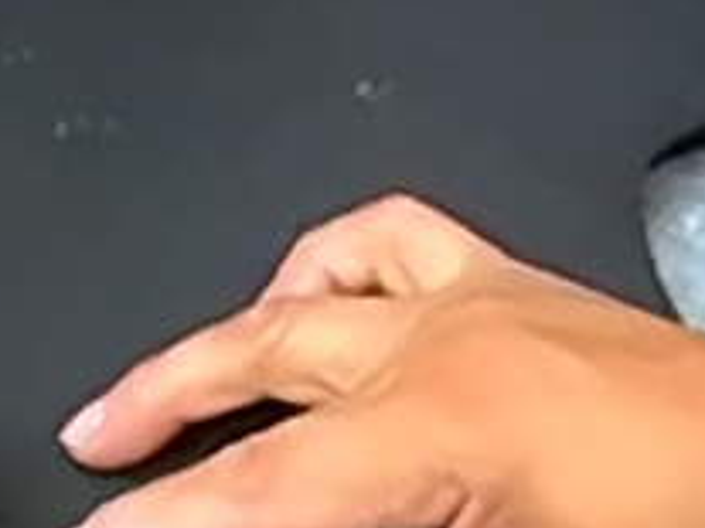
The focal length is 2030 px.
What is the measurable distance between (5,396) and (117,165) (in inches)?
2.59

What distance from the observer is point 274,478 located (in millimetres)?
361

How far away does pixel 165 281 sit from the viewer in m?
0.442

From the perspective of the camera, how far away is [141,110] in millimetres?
470

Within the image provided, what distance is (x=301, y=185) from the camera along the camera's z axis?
0.454 metres

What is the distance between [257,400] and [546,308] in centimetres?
6.2

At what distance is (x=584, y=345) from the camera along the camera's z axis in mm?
372

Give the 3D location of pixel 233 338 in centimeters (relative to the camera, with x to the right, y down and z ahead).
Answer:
(-2.4, 1.5, 40.4)

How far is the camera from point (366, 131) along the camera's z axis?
0.461 m

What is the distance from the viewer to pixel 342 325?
1.321ft

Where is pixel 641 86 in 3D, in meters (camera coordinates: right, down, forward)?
(0.066, -0.040, 0.478)

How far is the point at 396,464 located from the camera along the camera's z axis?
36.0 centimetres

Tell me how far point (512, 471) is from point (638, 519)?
23mm

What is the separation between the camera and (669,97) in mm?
476

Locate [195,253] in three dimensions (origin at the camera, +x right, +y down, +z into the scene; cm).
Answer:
(-3.4, -0.2, 44.7)
